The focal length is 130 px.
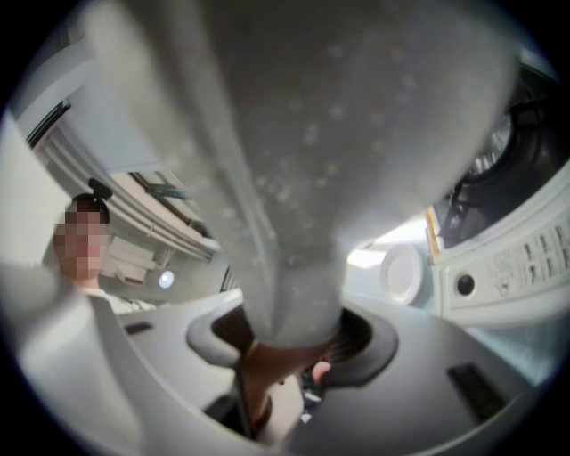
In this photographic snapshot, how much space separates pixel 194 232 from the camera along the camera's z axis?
457.1 centimetres

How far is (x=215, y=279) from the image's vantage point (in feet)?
18.247

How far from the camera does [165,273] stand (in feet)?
13.849

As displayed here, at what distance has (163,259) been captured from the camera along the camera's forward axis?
13.653ft

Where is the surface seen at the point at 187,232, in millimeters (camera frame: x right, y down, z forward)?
(-3546, 250, 4208)

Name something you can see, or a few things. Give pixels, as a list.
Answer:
- pan (338, 134)

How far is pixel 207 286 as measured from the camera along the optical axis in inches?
212.74

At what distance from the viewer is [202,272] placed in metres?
5.650

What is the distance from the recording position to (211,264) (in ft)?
19.076

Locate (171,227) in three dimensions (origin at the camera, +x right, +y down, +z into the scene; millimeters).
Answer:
(-3624, 51, 3502)

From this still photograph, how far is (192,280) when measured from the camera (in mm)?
5431
